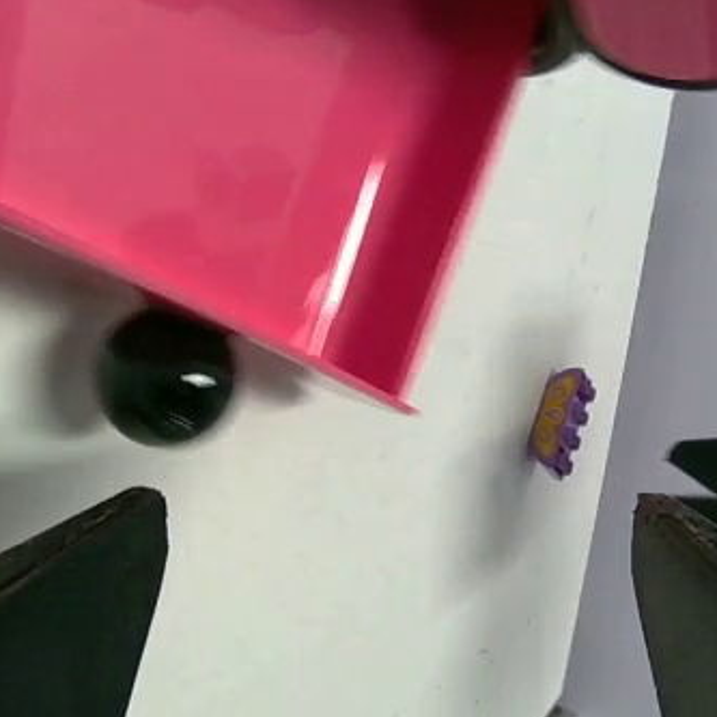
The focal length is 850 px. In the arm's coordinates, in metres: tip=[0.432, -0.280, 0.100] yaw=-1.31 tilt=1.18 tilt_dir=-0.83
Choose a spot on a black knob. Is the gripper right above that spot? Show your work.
Black knob: pixel (166, 369)
Where the gripper would land: (123, 439)
Error right in the image ≈ 0.007 m
Error up in the image ≈ 0.015 m
Image right, in the arm's axes = (cos(yaw), sin(yaw)) = (cos(-1.31), sin(-1.31)) = (0.258, -0.966)
Image up, in the arm's axes = (-sin(yaw), cos(yaw)) = (0.966, 0.258)
Move = error right × image right + error up × image up = 0.007 × (0.258, -0.966) + 0.015 × (0.966, 0.258) = (0.016, -0.003) m
Target = tip + move = (0.432, -0.280) + (0.016, -0.003) = (0.448, -0.283) m
Distance to move = √(0.016² + (-0.003)²) = 0.016 m
Lined up (within 0.02 m)? 0.016 < 0.02, so yes
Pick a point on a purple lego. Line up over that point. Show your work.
Purple lego: pixel (567, 395)
Where the gripper would land: (123, 439)
Error right in the image ≈ 0.330 m
Error up in the image ≈ -0.123 m (measured parallel to the ground, though from here the point appears above the landing spot)
Image right, in the arm's axes = (cos(yaw), sin(yaw)) = (cos(-1.31), sin(-1.31)) = (0.258, -0.966)
Image up, in the arm's axes = (-sin(yaw), cos(yaw)) = (0.966, 0.258)
Move = error right × image right + error up × image up = 0.330 × (0.258, -0.966) + (-0.123) × (0.966, 0.258) = (-0.034, -0.351) m
Target = tip + move = (0.432, -0.280) + (-0.034, -0.351) = (0.398, -0.631) m
Distance to move = √((-0.034)² + (-0.351)²) = 0.353 m
Lined up before moving (within 0.02 m)? 0.353 ≥ 0.02, so no
